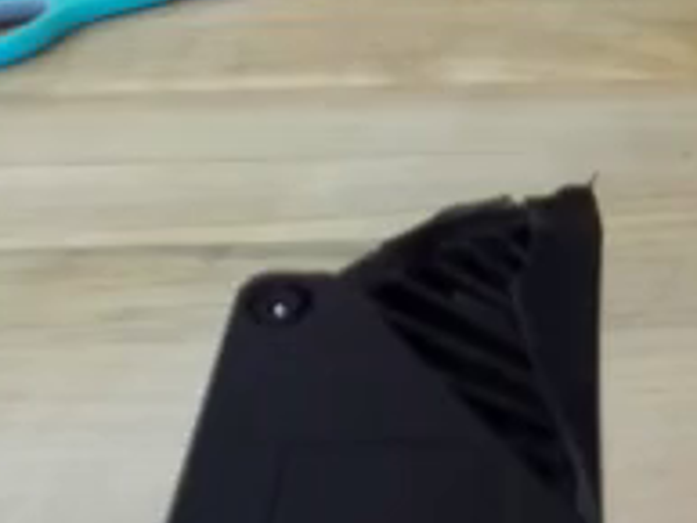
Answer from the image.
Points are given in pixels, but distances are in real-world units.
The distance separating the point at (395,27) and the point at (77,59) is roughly 129mm.
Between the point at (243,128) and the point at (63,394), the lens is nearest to the point at (63,394).
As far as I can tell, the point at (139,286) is 453mm from the camera.
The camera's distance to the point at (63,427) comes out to 411mm.
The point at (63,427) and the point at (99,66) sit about 195mm from each other.
